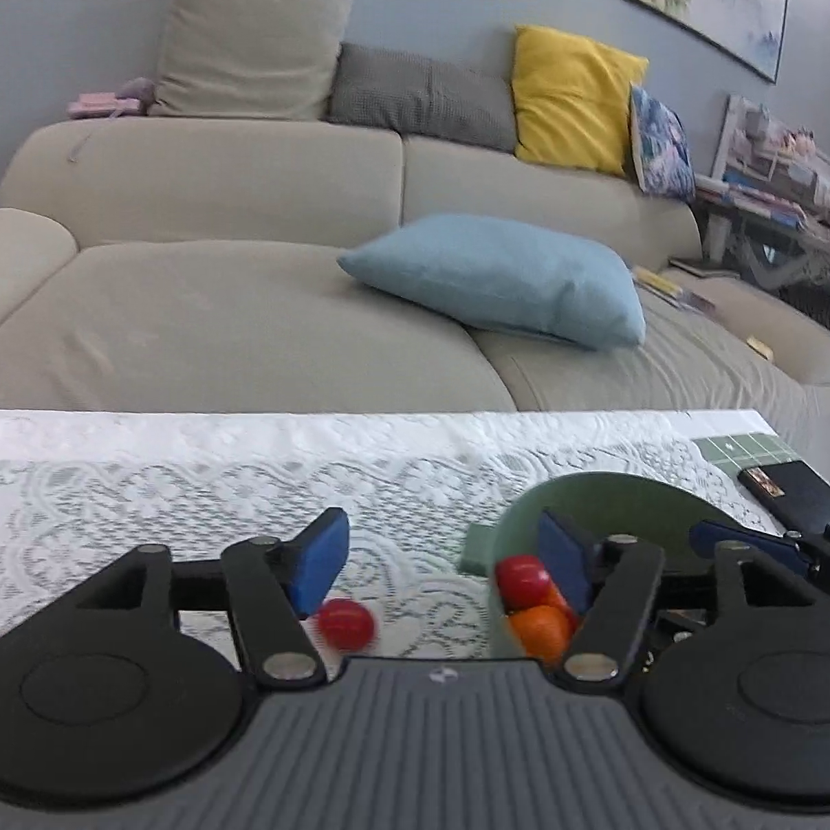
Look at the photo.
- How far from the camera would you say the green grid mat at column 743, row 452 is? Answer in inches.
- 22.5 in
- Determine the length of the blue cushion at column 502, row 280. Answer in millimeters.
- 427 mm
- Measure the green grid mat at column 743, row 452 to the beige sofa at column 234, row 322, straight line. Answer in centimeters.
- 66.4 cm
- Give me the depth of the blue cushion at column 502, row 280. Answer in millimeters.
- 703 mm
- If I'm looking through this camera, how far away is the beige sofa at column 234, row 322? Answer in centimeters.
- 60.0 cm
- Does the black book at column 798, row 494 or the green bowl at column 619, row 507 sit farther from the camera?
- the black book
